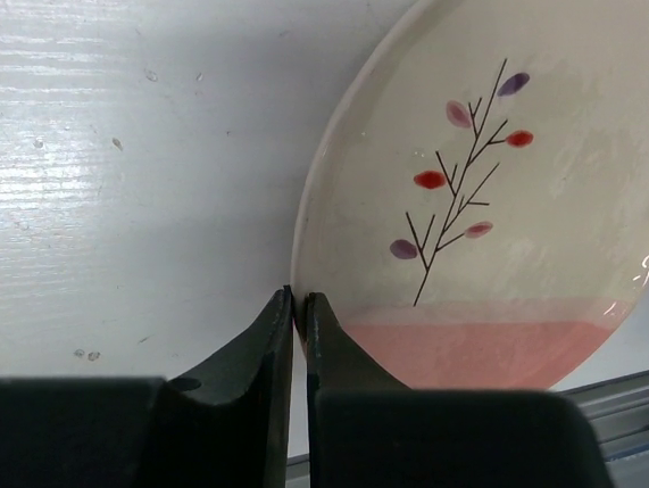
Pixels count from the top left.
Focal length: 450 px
distance camera the spot at pixel (423, 443)
Answer:
approx. 3.1 cm
the spot at pixel (146, 83) or the spot at pixel (482, 283) nearer to camera
Answer:
the spot at pixel (146, 83)
I'm wondering how far the spot at pixel (146, 83) is from the spot at pixel (285, 336).
Answer:
approx. 9.2 cm
How do the spot at pixel (174, 272) and the spot at pixel (285, 336) compare, which is closer to the camera?
Answer:
the spot at pixel (285, 336)
